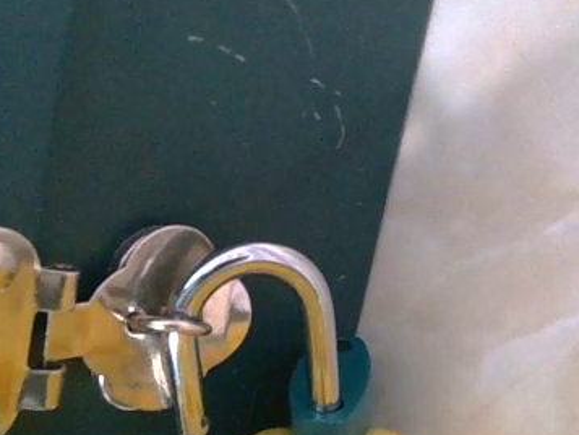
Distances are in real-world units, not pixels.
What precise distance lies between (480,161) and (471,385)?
34 millimetres

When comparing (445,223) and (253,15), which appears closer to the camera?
(253,15)

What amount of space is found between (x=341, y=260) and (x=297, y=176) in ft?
0.063

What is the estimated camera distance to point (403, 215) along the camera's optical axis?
0.106 metres

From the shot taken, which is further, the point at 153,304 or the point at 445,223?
the point at 445,223

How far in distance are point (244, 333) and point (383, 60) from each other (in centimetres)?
4.6

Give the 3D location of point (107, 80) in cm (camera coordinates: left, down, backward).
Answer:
(1.9, -1.4, -6.7)

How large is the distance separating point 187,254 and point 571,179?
0.053 m

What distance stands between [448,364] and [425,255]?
0.057 feet

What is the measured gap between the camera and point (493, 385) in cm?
9.3

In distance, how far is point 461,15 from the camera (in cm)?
10.0

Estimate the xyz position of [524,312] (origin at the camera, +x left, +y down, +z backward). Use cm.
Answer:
(-3.4, 1.4, -9.0)

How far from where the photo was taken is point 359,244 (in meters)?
0.105

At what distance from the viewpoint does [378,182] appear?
105 millimetres

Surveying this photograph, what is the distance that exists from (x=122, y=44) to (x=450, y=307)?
6.2 cm

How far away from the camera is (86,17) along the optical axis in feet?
0.207

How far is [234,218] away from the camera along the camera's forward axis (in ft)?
0.273

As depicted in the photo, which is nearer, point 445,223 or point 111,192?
point 111,192

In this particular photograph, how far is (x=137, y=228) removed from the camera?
73 millimetres

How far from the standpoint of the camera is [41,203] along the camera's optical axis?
0.065 m

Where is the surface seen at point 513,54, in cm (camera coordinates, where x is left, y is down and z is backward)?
(-3.3, -2.4, -9.3)
